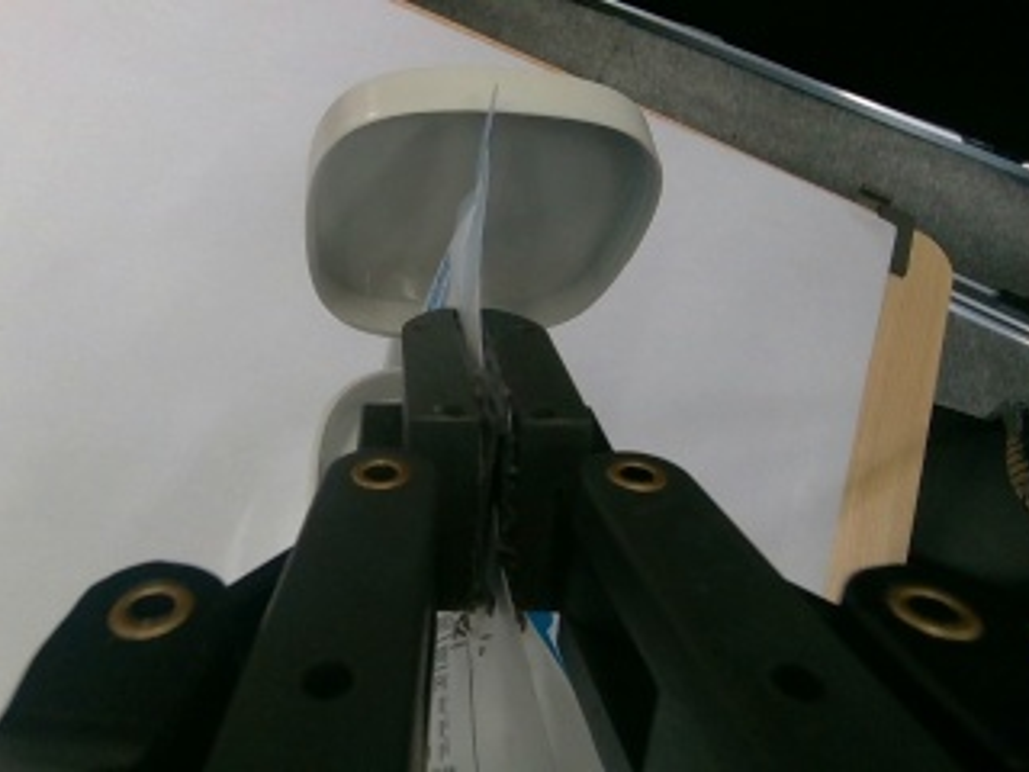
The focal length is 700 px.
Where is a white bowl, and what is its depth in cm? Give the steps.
Position in the image: (384, 210)
Edges: (307, 202), (657, 202)
Size in pixels = 657 - 307 = 350 px
Actual size ≈ 7.4 cm
Depth = focal length * actual size / size in pixels = 700 * 7.4 / 350 = 14.8 cm
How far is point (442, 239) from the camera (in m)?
0.165
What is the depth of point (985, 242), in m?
1.268
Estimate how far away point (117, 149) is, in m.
0.331
